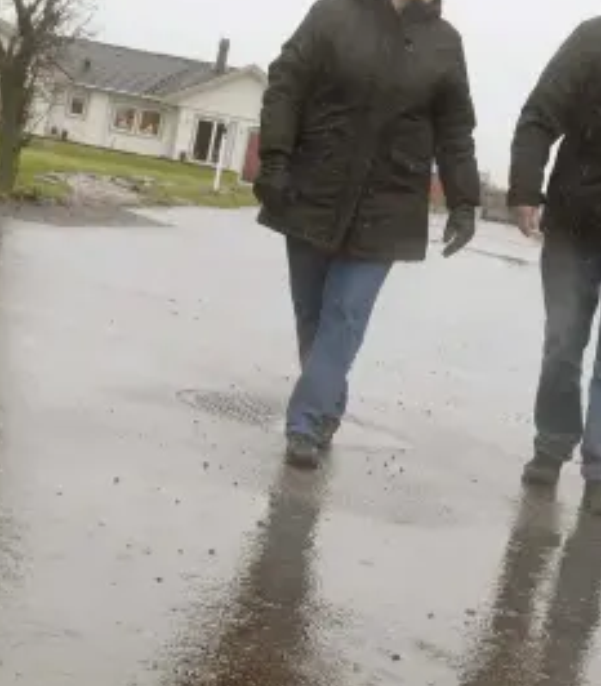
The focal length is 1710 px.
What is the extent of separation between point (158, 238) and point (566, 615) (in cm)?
1802

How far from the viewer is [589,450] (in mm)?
7217

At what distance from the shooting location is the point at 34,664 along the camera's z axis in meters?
3.87

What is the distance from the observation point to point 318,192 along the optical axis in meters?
6.98

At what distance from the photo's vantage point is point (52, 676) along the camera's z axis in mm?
3803

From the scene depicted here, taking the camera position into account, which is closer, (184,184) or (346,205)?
(346,205)

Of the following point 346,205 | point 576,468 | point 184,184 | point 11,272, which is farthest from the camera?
point 184,184

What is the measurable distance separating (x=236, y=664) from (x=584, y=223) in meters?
3.65

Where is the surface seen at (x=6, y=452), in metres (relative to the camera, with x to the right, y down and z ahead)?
(-1.08, 0.40, 6.27)

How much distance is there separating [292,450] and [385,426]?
1.75 meters

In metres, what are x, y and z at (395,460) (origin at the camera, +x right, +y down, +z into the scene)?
(0.42, 0.51, 7.64)

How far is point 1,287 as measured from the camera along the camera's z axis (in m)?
12.5

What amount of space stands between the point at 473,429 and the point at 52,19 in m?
20.6

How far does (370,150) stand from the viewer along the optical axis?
6965 millimetres

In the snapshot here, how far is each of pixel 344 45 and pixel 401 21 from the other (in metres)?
0.28

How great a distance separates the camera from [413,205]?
699cm

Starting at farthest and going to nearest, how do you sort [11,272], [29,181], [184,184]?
[184,184] > [29,181] > [11,272]

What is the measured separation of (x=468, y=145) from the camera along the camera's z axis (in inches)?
283

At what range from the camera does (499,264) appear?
34.0 m

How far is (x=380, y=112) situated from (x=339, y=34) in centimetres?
36

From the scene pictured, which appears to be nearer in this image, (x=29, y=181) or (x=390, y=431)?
(x=390, y=431)

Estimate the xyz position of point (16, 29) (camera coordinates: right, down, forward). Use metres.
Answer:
(-4.84, -5.34, 28.71)

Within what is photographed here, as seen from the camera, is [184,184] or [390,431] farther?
[184,184]
